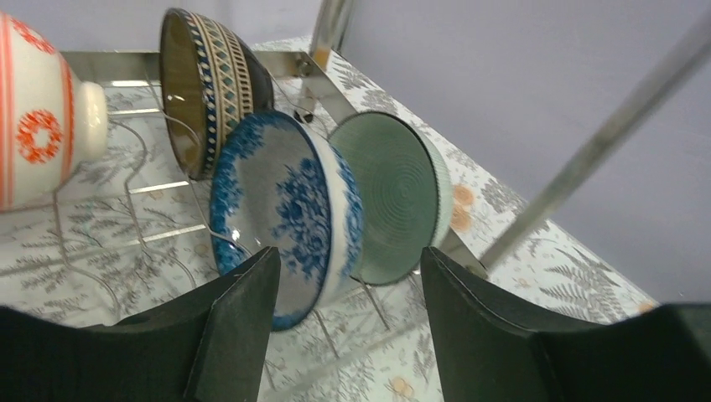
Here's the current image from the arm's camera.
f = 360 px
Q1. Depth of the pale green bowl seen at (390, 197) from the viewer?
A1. 22.1 cm.

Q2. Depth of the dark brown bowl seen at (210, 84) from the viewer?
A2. 20.5 cm.

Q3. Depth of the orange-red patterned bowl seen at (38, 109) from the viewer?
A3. 17.2 cm.

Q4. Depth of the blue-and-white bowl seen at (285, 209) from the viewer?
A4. 24.4 cm.

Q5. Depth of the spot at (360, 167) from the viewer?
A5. 23.8 cm.

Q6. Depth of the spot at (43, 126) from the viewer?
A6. 17.6 cm.

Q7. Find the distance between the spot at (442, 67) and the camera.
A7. 51.1 cm.

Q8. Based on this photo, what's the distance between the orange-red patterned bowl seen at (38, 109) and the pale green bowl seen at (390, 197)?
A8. 18.6 cm.

